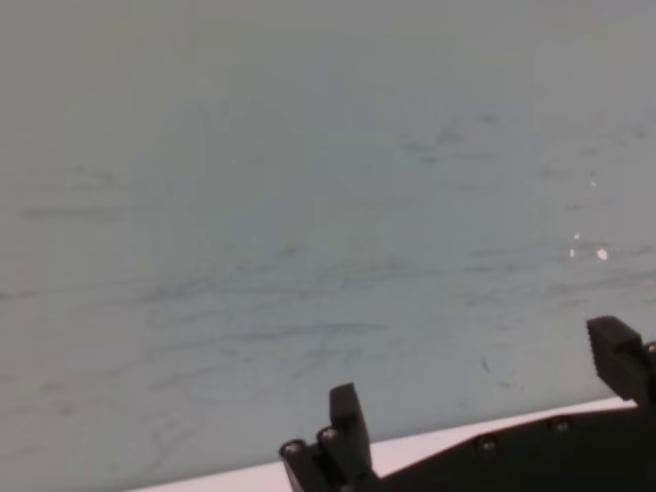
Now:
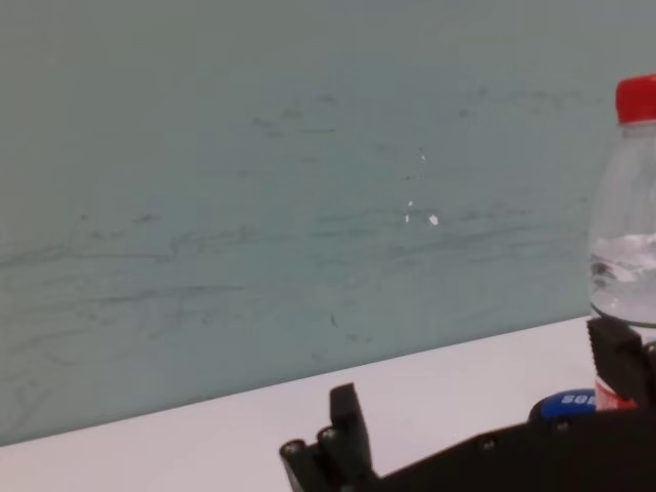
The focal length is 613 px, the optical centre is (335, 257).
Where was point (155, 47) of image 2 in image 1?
[310, 68]
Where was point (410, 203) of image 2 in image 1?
[577, 235]
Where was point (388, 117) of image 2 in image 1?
[556, 140]
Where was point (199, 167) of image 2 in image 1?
[348, 196]
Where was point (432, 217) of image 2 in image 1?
[600, 252]
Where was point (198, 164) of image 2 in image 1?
[347, 193]
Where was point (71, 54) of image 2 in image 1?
[225, 77]
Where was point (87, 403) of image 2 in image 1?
[223, 445]
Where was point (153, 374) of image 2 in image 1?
[290, 417]
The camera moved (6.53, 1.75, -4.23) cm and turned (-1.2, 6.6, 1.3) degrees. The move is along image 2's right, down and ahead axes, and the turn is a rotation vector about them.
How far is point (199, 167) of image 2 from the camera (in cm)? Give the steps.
Same point in image 1: (348, 196)
Lens distortion: small
Corrected for the turn = (348, 196) rotated by (1.2, -6.6, -1.3) degrees = (276, 183)
Shift in x = 276 − 199 = 77 px
Pixels from centre = 276 − 335 = -59 px
Depth = (focal length × move right − pixels from centre × move ahead) ÷ shift = (613 × 6.53 − (-59) × (-4.23)) ÷ 77 = (4002.89 − 249.57) ÷ 77 = 3753.32 ÷ 77 = 48.7 cm
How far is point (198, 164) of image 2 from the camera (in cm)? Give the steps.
Same point in image 1: (347, 193)
Lens distortion: small
Corrected for the turn = (347, 193) rotated by (1.2, -6.6, -1.3) degrees = (275, 180)
Shift in x = 275 − 198 = 77 px
Pixels from centre = 275 − 335 = -60 px
Depth = (focal length × move right − pixels from centre × move ahead) ÷ shift = (613 × 6.53 − (-60) × (-4.23)) ÷ 77 = (4002.89 − 253.8) ÷ 77 = 3749.09 ÷ 77 = 48.7 cm
